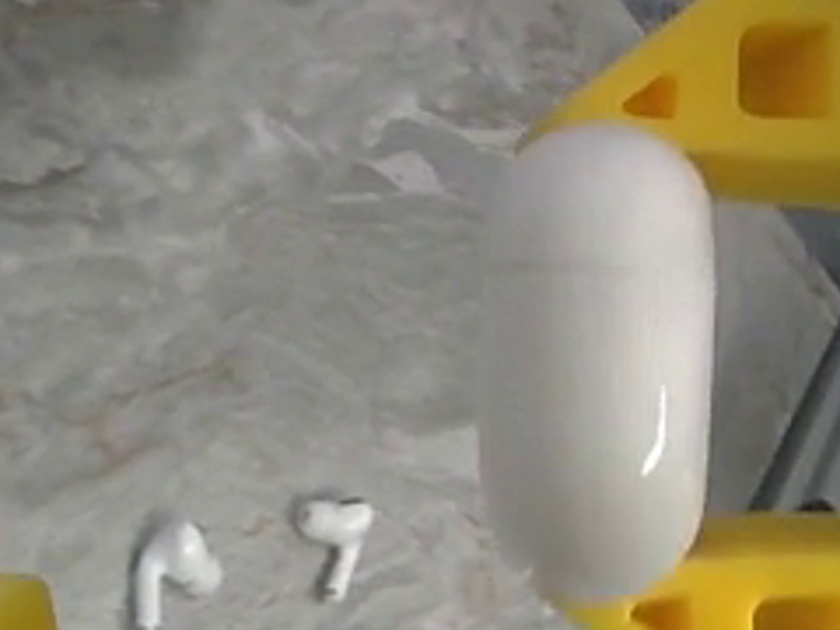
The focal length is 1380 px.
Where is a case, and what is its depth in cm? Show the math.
Pixel: (593, 362)
Edges: (596, 124), (596, 607)
Span in pixels = 607 - 124 = 483 px
Real span ≈ 4.4 cm
Depth = focal length · real span / span in pixels = 1380 · 4.4 / 483 = 12.6 cm
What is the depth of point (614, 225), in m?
0.120
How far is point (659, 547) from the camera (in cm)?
12.1
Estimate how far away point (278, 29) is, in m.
0.529
